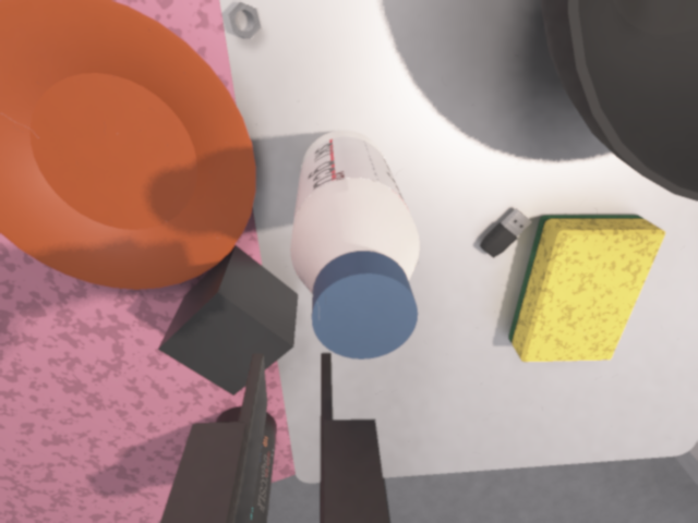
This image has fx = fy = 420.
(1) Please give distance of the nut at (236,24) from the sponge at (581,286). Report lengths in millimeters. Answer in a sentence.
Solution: The real-world distance between the nut at (236,24) and the sponge at (581,286) is approximately 230 millimetres.
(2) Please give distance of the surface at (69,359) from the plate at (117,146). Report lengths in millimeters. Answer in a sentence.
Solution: The real-world distance between the surface at (69,359) and the plate at (117,146) is approximately 160 millimetres.
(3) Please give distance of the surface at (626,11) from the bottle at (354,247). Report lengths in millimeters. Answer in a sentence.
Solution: The real-world distance between the surface at (626,11) and the bottle at (354,247) is approximately 184 millimetres.
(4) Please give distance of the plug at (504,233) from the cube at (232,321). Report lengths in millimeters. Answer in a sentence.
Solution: The real-world distance between the plug at (504,233) and the cube at (232,321) is approximately 159 millimetres.
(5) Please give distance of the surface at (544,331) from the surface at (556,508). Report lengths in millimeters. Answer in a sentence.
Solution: The real-world distance between the surface at (544,331) and the surface at (556,508) is approximately 2206 millimetres.
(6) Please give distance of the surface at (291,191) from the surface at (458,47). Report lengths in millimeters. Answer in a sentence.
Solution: The real-world distance between the surface at (291,191) and the surface at (458,47) is approximately 111 millimetres.
